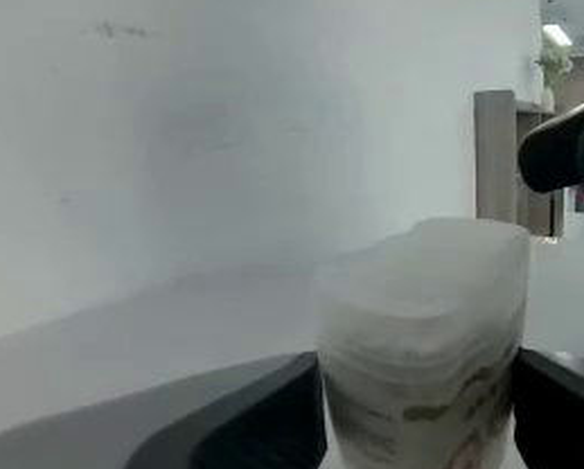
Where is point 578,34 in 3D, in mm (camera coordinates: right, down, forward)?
(4169, -3097, 3371)

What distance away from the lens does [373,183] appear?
68.4cm

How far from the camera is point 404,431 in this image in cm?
7.4

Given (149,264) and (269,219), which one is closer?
(149,264)

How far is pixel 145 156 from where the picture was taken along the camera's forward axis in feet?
1.42

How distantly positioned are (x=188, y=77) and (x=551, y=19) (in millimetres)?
5286

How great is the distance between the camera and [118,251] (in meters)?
0.43

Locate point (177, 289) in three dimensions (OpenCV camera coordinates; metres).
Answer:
(-0.149, 0.071, 0.466)

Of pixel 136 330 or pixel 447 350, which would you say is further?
pixel 136 330

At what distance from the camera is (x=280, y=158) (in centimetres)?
54.8

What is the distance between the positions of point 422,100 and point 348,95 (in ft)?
0.86

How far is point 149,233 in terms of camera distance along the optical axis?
453mm

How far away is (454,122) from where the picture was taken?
849 millimetres

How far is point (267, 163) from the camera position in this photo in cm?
53.5

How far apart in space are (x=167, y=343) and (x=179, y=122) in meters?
0.27

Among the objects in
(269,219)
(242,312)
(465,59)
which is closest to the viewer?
(242,312)

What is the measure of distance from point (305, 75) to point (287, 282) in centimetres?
34.0

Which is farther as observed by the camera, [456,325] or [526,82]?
[526,82]

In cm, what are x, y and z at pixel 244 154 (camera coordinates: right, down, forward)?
(-7.2, -11.5, 51.1)

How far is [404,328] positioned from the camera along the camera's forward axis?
0.07 m

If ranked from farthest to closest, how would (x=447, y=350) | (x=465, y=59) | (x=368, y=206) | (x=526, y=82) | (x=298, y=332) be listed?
(x=526, y=82)
(x=465, y=59)
(x=368, y=206)
(x=298, y=332)
(x=447, y=350)

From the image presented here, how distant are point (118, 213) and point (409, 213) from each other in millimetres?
596

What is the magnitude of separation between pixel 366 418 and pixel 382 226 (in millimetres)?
666
